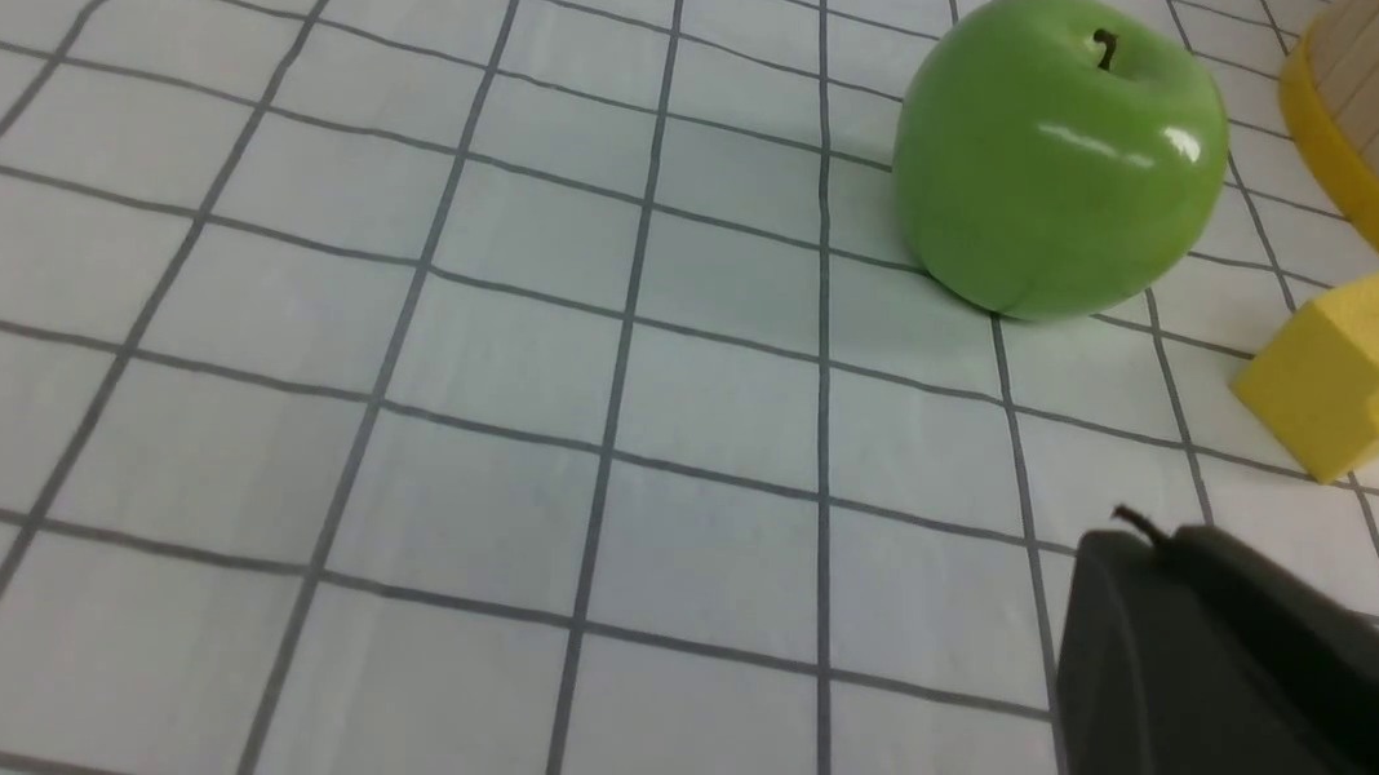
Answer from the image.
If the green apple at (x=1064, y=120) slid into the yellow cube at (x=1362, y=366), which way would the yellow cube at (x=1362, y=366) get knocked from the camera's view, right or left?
Right

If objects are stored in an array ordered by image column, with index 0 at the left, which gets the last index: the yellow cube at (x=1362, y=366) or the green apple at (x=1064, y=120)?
The yellow cube

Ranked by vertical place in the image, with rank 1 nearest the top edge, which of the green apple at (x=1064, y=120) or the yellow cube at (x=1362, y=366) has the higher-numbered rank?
The yellow cube

